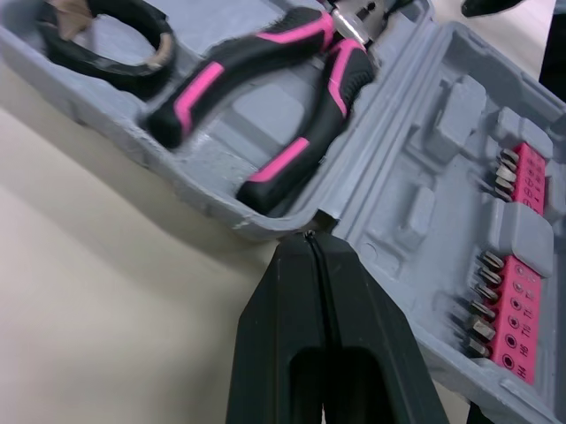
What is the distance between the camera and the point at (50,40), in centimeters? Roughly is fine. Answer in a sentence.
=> In this image, the depth of the point at (50,40) is roughly 10 cm.
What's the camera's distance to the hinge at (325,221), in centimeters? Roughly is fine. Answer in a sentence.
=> The camera is separated from the hinge at (325,221) by 11 cm.
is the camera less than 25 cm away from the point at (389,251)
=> yep
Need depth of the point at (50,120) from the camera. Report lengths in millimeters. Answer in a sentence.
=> The range from the camera to the point at (50,120) is 107 mm.
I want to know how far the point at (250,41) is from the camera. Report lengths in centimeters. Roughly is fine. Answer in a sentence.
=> The camera sees the point at (250,41) at a depth of 13 cm.
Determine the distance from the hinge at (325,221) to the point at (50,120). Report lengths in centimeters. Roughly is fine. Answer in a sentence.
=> As the crow flies, the hinge at (325,221) to the point at (50,120) is 9 cm.
